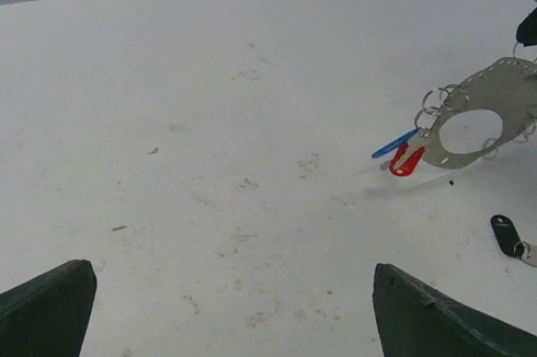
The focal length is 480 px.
Question: How far is it from the fingertips to the blue-tagged key @ (400, 140)? Measure in centimetres.
Answer: 35.4 centimeters.

